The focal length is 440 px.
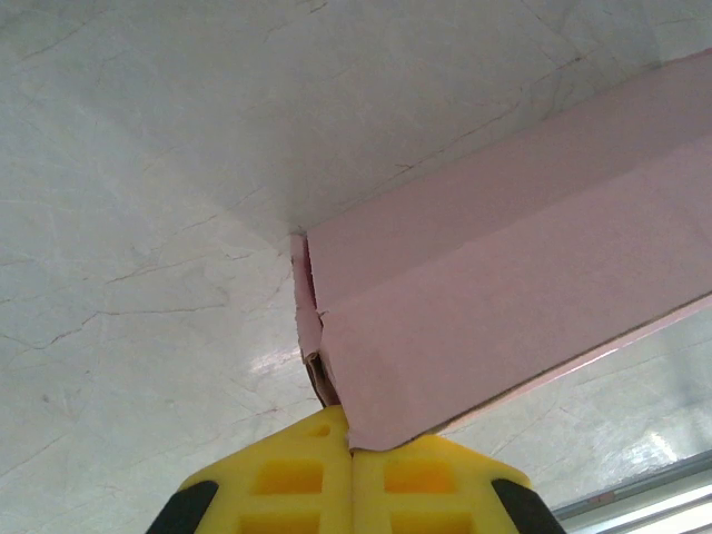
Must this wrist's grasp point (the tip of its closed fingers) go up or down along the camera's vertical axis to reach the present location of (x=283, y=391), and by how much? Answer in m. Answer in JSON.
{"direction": "down", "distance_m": 0.032}

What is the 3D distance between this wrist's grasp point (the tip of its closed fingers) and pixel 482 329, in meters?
0.036

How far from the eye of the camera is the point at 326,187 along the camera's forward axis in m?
0.209

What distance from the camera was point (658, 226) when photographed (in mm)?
108

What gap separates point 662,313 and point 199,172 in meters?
0.179

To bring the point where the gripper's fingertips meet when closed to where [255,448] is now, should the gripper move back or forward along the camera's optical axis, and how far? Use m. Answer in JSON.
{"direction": "back", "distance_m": 0.020}

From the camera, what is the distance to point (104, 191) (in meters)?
0.194

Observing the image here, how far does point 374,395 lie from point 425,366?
13 millimetres

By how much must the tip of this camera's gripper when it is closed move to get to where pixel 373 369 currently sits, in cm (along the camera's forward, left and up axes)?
(0.1, -0.4, 1.3)

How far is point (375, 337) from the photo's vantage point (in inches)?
4.04

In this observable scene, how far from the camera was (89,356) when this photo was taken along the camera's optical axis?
0.216 metres

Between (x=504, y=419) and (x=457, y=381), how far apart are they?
0.207 m

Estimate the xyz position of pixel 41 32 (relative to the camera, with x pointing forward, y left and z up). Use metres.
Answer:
(0.172, 0.123, 0.094)

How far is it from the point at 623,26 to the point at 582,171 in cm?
12.3

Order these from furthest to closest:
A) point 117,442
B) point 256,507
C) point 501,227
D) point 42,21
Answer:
point 117,442, point 42,21, point 501,227, point 256,507

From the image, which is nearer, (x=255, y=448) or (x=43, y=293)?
(x=255, y=448)

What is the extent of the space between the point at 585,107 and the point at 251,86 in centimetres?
15.5

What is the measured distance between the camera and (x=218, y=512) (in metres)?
0.056

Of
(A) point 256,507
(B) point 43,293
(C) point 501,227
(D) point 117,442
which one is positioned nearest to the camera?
(A) point 256,507

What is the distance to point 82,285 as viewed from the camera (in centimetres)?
20.5

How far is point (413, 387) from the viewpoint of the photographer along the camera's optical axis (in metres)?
0.088

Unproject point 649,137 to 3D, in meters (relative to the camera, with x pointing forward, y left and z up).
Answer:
(0.144, -0.100, 0.044)

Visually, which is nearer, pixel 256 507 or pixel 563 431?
pixel 256 507

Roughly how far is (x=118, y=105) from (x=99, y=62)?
0.017 metres

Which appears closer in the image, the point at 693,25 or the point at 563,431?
the point at 693,25

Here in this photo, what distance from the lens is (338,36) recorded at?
7.46 inches

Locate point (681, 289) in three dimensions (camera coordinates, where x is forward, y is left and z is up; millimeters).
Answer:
(94, -72, -5)
